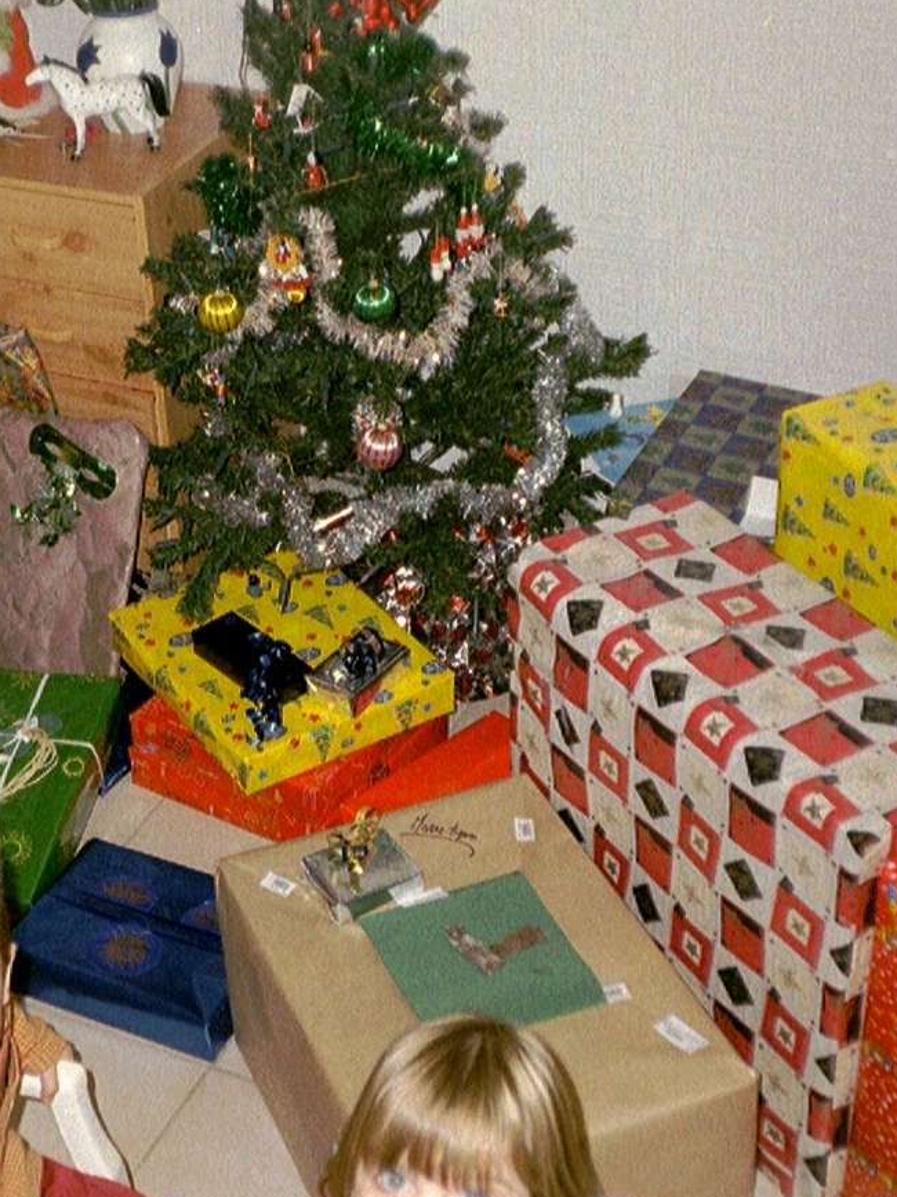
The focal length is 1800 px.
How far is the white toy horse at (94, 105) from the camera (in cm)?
332.4
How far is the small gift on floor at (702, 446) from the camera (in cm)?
323.6
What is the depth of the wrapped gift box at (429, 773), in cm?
320.7
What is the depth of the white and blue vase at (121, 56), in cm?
334.4
